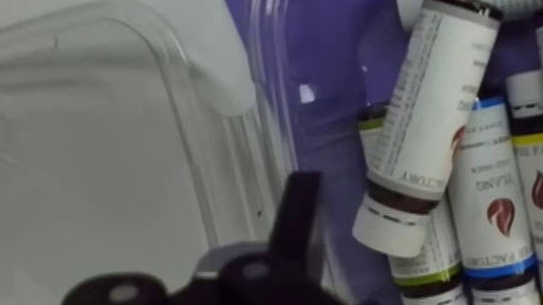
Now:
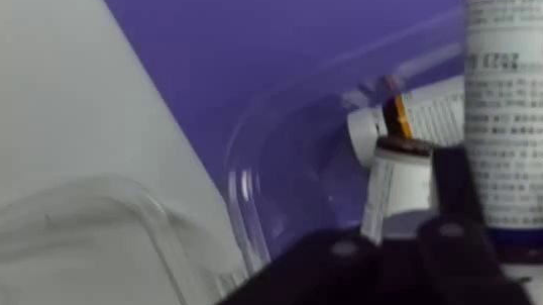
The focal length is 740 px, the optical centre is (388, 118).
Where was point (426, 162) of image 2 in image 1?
[481, 22]
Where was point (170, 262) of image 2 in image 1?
[180, 113]
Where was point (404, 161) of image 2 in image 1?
[454, 14]
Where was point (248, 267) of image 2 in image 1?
[263, 126]
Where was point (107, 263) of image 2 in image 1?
[114, 105]
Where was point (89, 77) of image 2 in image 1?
out of view
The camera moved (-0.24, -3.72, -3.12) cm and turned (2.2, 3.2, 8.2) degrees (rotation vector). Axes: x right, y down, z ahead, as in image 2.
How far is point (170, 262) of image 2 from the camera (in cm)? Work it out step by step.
Match in image 1: (180, 113)
Lens distortion: small
Without the rotation = (180, 113) rotated by (-2.2, -3.2, -8.2) degrees = (138, 175)
Disparity in y = 175 - 262 = -87 px
Pixels from centre = 175 - 118 = 57 px
Depth = (focal length × move down - pixels from centre × move ahead) / disparity = (740 × (-3.72) - 57 × (-3.12)) / (-87) = (-2752.8 - (-177.84)) / (-87) = -2574.96 / (-87) = 29.6 cm
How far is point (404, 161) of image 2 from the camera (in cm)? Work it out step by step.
Match in image 1: (454, 14)
Lens distortion: small
Without the rotation = (454, 14) rotated by (-2.2, -3.2, -8.2) degrees = (399, 38)
Disparity in y = 38 - 161 = -123 px
Pixels from centre = 38 - 118 = -80 px
Depth = (focal length × move down - pixels from centre × move ahead) / disparity = (740 × (-3.72) - (-80) × (-3.12)) / (-123) = (-2752.8 - 249.6) / (-123) = -3002.4 / (-123) = 24.4 cm
